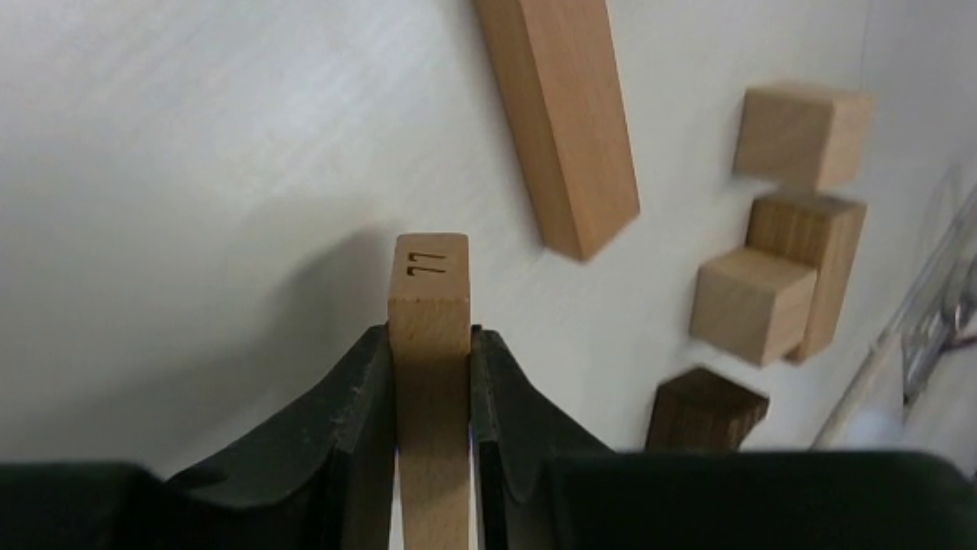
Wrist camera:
<question>To be placed on the larger tan block at (539, 0), does the tan cube at (804, 128) have to go down or up in the frame?</question>
<answer>Up.</answer>
<question>In this wrist-camera image, is the larger tan block at (539, 0) closer to the camera than the tan cube at (804, 128) or farther from it?</question>
<answer>Closer.</answer>
<question>To get the tan cube at (804, 128) to the horizontal middle of the wrist-camera image, which way does it need to be moved sideways?</question>
<answer>Left.</answer>
<question>Compared to the larger tan block at (539, 0), is the tan cube at (804, 128) more to the left or to the right in this photo?</question>
<answer>Right.</answer>
<question>Is the small block at (428, 327) to the left or right of the tan cube at (804, 128) in the image?</question>
<answer>Left.</answer>
